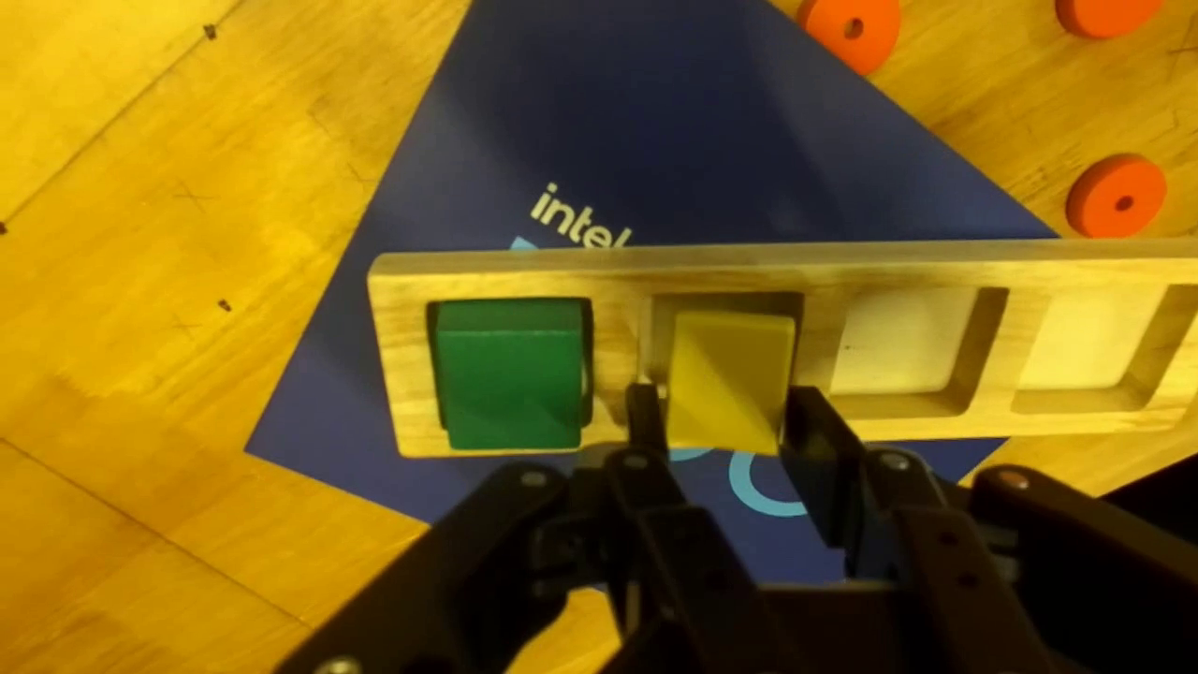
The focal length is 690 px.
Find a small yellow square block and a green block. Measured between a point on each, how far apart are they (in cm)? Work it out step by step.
Small yellow square block: pixel (734, 347), depth ≈ 15.8 cm
Green block: pixel (509, 354), depth ≈ 15.3 cm
Offset in the image plane ≈ 5.1 cm
Depth offset = 15.8 - 15.3 = 0.5 cm
Total distance = √(offset in the image plane² + depth offset²) = √(5.1² + 0.5²) = 5.1 cm
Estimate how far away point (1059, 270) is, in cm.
16.5
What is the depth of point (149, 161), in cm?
27.0
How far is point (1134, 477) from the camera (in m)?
0.389
